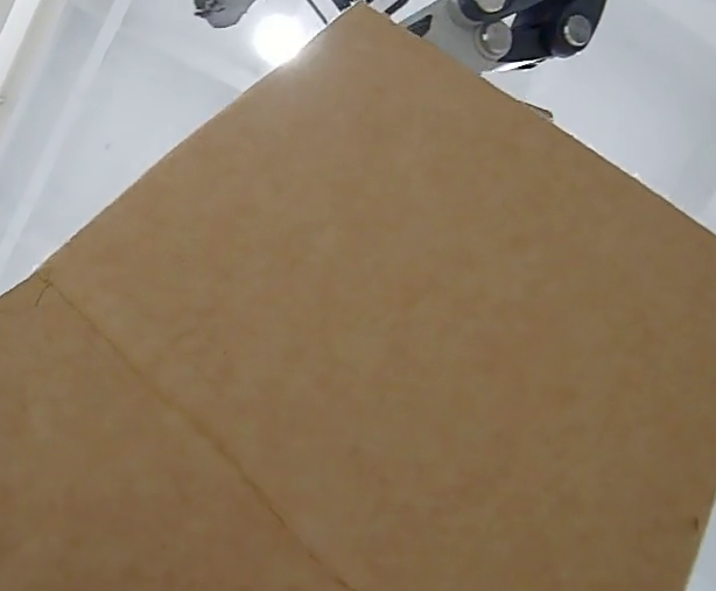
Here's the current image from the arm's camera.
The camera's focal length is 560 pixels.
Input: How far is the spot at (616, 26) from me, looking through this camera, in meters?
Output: Around 3.3 m.
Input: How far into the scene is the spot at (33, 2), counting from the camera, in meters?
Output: Around 2.2 m.
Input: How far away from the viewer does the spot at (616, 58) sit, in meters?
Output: Around 3.3 m.
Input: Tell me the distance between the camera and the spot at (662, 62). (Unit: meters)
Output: Around 3.4 m.
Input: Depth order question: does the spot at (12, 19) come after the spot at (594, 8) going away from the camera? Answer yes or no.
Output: Yes.
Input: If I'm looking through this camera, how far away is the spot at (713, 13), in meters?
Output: Around 3.3 m.
